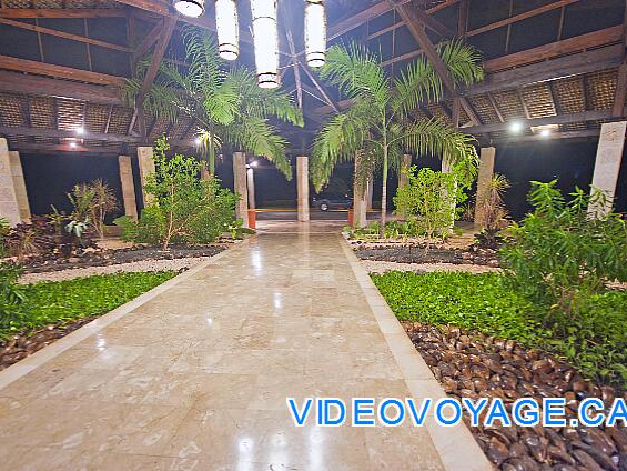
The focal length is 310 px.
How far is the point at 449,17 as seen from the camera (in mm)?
8536

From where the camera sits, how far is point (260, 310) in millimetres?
3517

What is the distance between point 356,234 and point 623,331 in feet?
22.0

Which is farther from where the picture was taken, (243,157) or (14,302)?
(243,157)

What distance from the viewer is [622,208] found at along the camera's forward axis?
11.6 metres

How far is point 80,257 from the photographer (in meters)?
6.46

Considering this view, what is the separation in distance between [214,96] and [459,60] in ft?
19.6

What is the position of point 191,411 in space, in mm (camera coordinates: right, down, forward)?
(-742, 1064, 1841)

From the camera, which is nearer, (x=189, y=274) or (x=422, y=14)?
(x=189, y=274)

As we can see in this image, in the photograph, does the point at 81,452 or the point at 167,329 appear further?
the point at 167,329

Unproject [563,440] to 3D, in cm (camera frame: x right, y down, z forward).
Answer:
(143, 117, 182)

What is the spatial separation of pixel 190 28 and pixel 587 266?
31.3 ft

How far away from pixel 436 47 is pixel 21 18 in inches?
412

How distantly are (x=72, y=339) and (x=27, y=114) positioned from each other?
991 centimetres

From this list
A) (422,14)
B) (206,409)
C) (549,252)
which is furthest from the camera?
(422,14)

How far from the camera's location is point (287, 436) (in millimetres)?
1668

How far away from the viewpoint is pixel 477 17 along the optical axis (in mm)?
8205

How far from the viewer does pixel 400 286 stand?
178 inches

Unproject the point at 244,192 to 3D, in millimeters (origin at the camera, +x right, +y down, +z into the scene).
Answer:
(-2777, -1713, 12251)

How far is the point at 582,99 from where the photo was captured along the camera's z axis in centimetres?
820

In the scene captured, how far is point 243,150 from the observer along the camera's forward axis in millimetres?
12381

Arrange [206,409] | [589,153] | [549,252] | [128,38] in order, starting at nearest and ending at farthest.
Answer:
1. [206,409]
2. [549,252]
3. [128,38]
4. [589,153]

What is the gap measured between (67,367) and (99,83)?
926 cm
